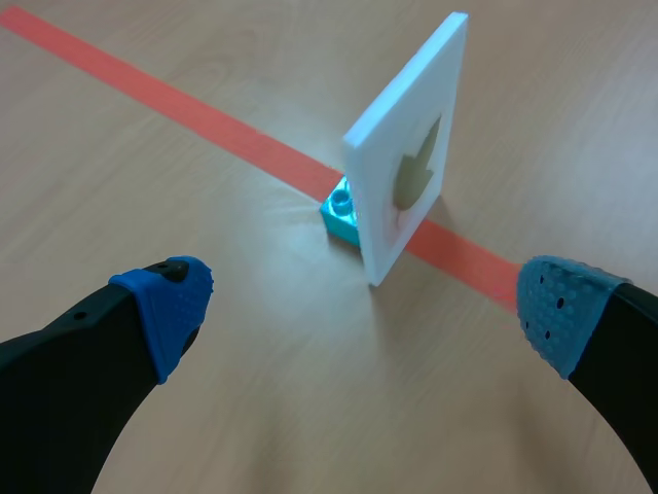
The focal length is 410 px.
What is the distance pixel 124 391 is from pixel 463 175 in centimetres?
16.7

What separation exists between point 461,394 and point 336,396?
0.158 feet

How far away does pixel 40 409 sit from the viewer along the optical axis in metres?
0.06

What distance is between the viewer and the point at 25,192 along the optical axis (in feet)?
0.70

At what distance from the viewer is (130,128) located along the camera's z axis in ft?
0.74

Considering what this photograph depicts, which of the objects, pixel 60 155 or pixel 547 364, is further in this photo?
pixel 60 155

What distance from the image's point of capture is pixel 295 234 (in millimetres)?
189

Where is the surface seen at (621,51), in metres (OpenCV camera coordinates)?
(0.156, -0.110, 0.216)

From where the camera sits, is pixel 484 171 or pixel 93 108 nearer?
pixel 484 171

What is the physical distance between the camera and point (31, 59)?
0.847 ft

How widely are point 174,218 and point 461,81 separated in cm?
16.7

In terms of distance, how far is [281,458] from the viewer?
0.15 meters

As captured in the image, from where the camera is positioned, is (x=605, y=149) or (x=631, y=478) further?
(x=605, y=149)

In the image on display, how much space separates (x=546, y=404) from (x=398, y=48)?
0.20 m

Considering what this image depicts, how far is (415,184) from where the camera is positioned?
0.15 meters

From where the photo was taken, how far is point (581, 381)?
90mm

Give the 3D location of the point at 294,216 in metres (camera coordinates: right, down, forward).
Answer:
(-0.018, -0.018, 0.193)
